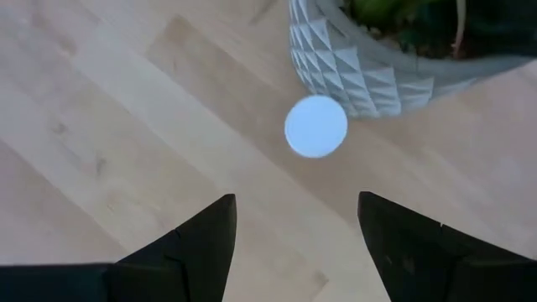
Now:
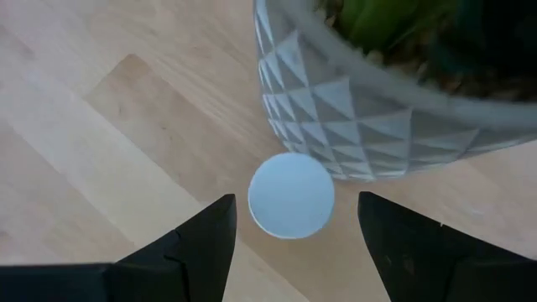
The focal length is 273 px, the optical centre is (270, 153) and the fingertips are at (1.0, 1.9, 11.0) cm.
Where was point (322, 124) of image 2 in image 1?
[339, 75]
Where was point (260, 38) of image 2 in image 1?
[296, 14]
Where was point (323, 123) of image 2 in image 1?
[340, 74]
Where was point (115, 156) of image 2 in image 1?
[174, 102]
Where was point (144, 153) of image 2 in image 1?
[197, 99]
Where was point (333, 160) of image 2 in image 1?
[347, 100]
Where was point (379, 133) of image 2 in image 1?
[377, 81]
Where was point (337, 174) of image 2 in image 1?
[351, 110]
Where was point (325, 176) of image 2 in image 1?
[340, 112]
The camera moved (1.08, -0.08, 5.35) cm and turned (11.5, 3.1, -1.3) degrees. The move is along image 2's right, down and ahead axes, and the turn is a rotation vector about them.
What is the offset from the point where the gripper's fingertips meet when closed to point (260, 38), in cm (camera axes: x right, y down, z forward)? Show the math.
Match in image 1: (296, 14)
Lens distortion: small
Without the rotation = (296, 14) rotated by (-11.5, -3.1, 1.3) degrees = (282, 78)
Disparity in y = 78 - 38 = 40 px
Pixels from centre = 78 - 153 = -75 px
Depth = (focal length * move down - pixels from centre * move ahead) / disparity = (273 * (-0.08) - (-75) * 5.35) / 40 = (-21.84 - (-401.25)) / 40 = 379.41 / 40 = 9.5 cm
Right of the camera = (x - centre x) * depth / focal length = (260 - 270) * 9.5 / 273 = -0.3 cm
Down from the camera = (y - centre y) * depth / focal length = (38 - 153) * 9.5 / 273 = -4.0 cm
Offset = (right, down, depth) - fingertips = (-0.3, -4.0, 9.5) - (1.0, 1.9, 11.0) = (-1.3, -5.9, -1.5) cm
Would closing now pinch that exact spot? no
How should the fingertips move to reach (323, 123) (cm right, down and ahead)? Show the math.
Match in image 1: (340, 74)
Lens distortion: small, but there's too little parallax to triangulate reliably
Estimated depth ≈ 10.4 cm
Right of the camera = (x - centre x) * depth / focal length = (323 - 270) * 10.4 / 273 = 2.0 cm
Down from the camera = (y - centre y) * depth / focal length = (123 - 153) * 10.4 / 273 = -1.1 cm
Offset = (right, down, depth) - fingertips = (2.0, -1.1, 10.4) - (1.0, 1.9, 11.0) = (1.0, -3.0, -0.6) cm
Would closing now pinch that exact spot? no
